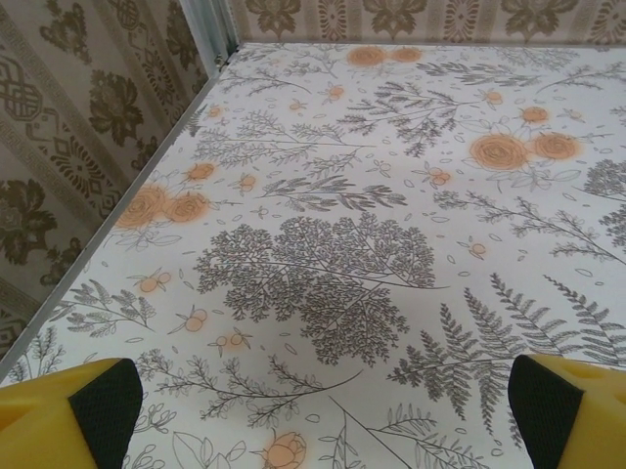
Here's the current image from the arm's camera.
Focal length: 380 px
Seen from the camera, of point (518, 393) and point (469, 51) the further one is point (469, 51).
Of point (392, 411) and point (183, 226), the more distant from the viewpoint is point (183, 226).
The photo places point (558, 366) at a depth of eight centimetres.
Measured from the camera, the closer of point (277, 229) and point (405, 451) is point (405, 451).
The straight-line distance between point (405, 451) and point (469, 51) is thirty-six centimetres.
